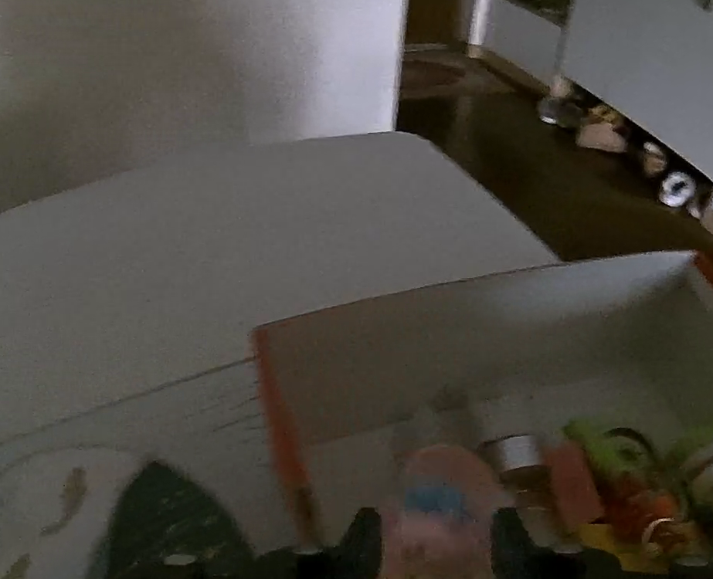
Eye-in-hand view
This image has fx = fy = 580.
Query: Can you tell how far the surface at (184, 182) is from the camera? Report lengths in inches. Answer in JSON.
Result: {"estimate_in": 21.9}
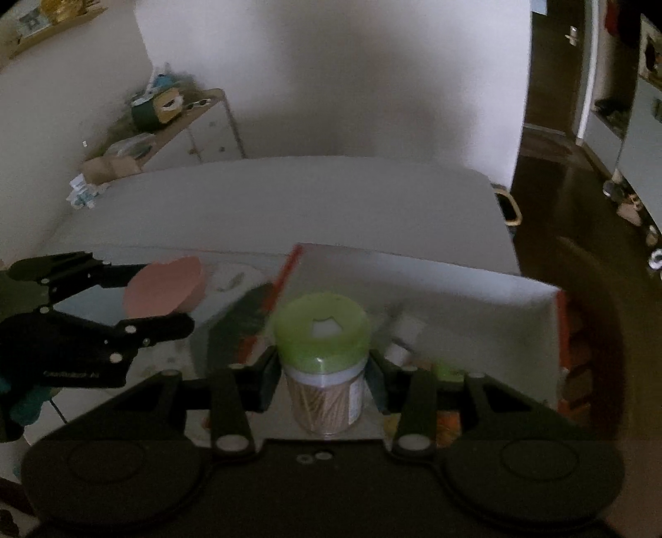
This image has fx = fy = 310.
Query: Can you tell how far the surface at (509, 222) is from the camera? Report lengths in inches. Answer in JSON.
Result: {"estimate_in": 41.6}
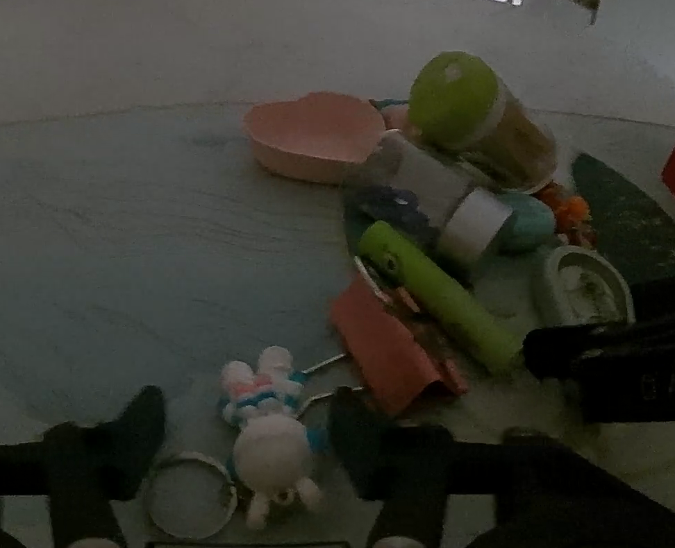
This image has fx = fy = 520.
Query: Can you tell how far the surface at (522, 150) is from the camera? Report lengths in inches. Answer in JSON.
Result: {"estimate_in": 9.6}
